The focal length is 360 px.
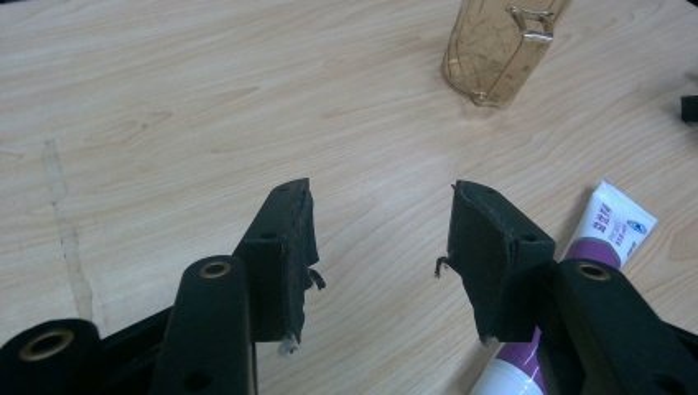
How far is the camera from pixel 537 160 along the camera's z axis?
0.947ft

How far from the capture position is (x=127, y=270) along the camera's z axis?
0.210m

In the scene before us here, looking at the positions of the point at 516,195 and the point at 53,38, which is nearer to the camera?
the point at 516,195

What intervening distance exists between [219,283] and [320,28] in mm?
343

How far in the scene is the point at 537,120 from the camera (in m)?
0.315

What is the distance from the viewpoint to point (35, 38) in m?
0.308

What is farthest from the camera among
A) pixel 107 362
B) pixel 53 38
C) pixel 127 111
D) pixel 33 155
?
pixel 53 38

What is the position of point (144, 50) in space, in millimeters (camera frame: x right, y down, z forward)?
(-182, -131, 314)

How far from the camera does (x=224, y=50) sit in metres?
0.325

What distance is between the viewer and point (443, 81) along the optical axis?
13.03 inches

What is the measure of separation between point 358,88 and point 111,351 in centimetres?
28.5

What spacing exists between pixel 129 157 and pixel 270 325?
0.230 m

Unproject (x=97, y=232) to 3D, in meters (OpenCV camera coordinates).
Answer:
(-0.156, 0.022, 0.220)

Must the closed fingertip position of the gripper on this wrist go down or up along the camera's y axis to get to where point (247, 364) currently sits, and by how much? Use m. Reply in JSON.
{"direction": "down", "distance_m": 0.017}

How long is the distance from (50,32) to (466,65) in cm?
36.7

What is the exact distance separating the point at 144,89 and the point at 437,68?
25.8 cm

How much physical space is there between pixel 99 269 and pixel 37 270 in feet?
0.111

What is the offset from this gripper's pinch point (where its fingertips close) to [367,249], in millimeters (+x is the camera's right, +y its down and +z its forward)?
(3, 26, 118)

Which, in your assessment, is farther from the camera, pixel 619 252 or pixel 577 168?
pixel 577 168

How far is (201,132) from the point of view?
27.1 centimetres

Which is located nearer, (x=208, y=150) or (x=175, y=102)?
(x=208, y=150)

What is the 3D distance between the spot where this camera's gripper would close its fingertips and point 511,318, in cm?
4.8

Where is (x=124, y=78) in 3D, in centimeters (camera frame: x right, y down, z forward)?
(-18.6, -9.9, 29.4)

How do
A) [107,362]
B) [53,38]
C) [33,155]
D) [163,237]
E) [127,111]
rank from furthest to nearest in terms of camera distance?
[53,38]
[127,111]
[33,155]
[163,237]
[107,362]

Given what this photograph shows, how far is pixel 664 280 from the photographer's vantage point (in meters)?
0.240

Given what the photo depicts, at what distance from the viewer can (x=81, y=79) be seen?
0.288m

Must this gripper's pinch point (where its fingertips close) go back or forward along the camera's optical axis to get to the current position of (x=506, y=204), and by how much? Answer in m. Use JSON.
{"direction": "back", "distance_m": 0.024}
